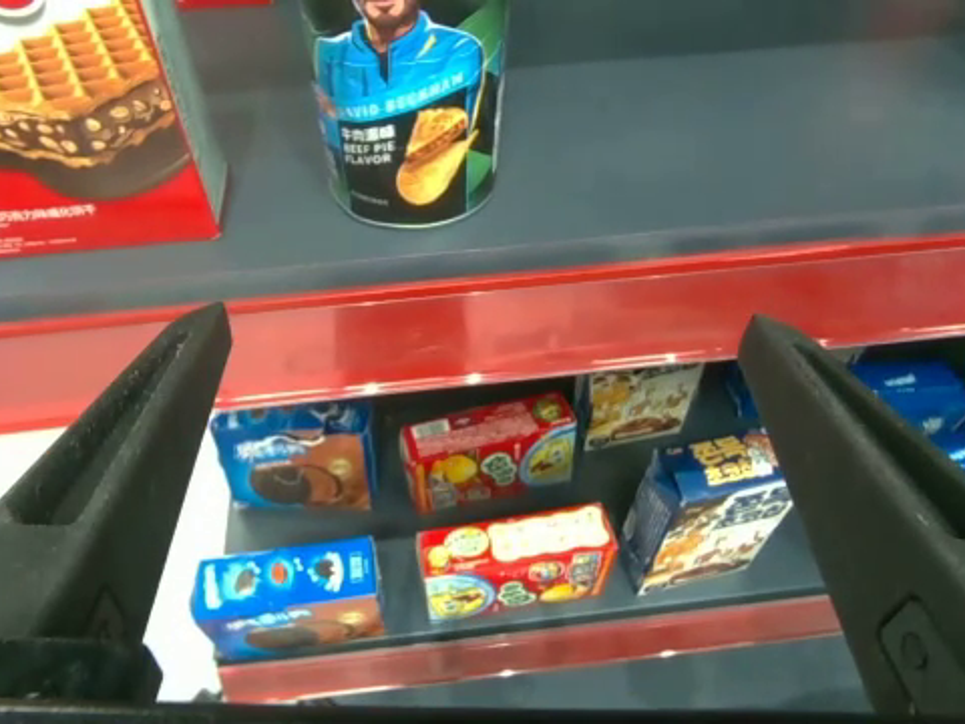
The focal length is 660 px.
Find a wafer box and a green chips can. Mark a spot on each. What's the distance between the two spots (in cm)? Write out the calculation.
Wafer box: at (43, 121), depth ≈ 19.6 cm
Green chips can: at (407, 111), depth ≈ 20.2 cm
Gap in the image plane ≈ 10.9 cm
Depth gap = 20.2 - 19.6 = 0.6 cm
Distance = √(gap in the image plane² + depth gap²) = √(10.9² + 0.6²) = 10.9 cm
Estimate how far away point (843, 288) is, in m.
0.24
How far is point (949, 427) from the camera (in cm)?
50.2
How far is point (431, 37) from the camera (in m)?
0.19
